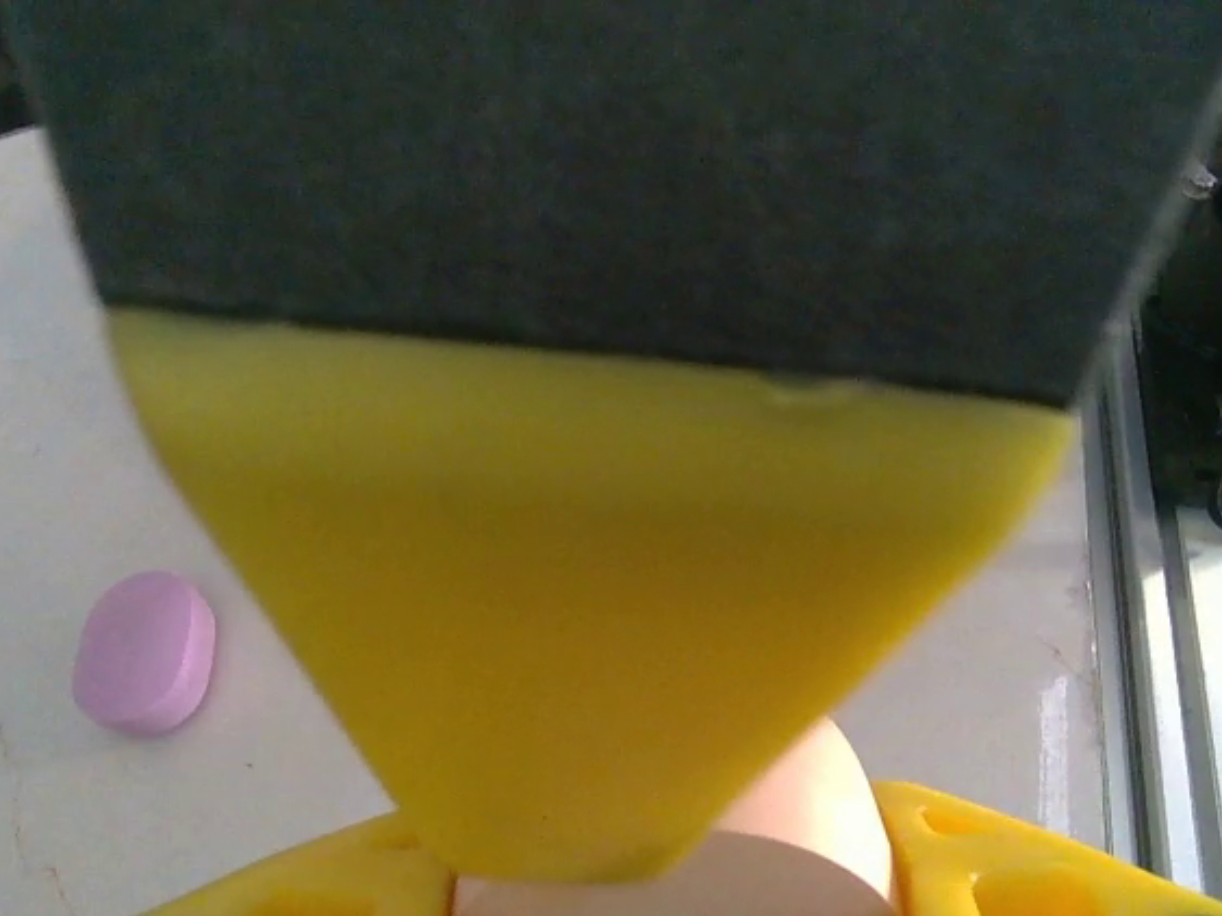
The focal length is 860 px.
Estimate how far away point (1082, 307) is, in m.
0.03
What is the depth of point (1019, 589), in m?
0.33
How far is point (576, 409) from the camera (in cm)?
3.0
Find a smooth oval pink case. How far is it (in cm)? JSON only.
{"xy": [146, 652], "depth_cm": 30.3}
